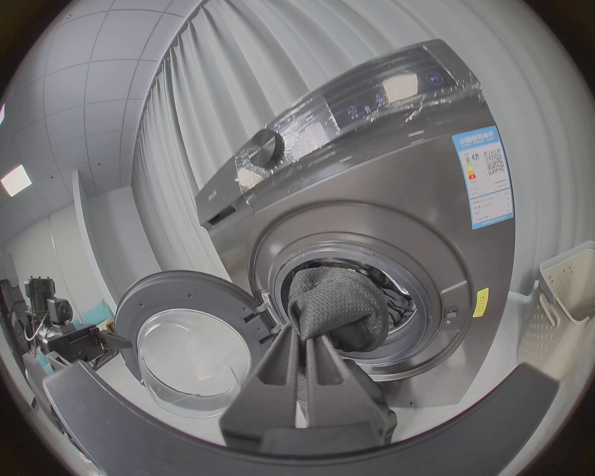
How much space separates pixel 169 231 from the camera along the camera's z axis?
176.8cm

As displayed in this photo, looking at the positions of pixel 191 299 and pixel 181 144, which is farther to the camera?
pixel 181 144

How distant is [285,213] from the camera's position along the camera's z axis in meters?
0.26

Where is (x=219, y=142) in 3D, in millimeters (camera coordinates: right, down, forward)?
(-473, -576, 829)

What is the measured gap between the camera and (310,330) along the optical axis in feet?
0.22

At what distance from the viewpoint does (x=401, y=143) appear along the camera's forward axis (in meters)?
0.15

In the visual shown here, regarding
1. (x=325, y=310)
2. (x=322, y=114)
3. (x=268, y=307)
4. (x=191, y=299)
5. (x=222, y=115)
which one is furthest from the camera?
(x=222, y=115)

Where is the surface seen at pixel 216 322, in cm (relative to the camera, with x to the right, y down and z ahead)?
(-19.3, 20.0, 33.0)

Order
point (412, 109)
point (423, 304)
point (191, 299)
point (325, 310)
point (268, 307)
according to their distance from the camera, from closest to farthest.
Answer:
point (325, 310)
point (412, 109)
point (423, 304)
point (191, 299)
point (268, 307)

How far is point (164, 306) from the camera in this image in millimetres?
282

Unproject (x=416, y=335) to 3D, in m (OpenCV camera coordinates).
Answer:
(0.214, 0.178, 0.223)

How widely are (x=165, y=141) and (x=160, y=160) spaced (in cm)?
28.4

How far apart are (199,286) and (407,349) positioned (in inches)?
18.03

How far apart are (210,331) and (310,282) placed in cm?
36.8

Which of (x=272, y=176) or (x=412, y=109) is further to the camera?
(x=272, y=176)

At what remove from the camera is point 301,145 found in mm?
199

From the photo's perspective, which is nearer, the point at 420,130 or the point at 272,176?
the point at 420,130

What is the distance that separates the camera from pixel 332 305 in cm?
7.2

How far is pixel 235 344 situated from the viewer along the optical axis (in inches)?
13.52

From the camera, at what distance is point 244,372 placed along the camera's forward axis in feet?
1.15

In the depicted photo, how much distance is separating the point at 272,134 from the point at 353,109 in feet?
0.38

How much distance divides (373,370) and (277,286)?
0.33 m

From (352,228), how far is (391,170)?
95 mm
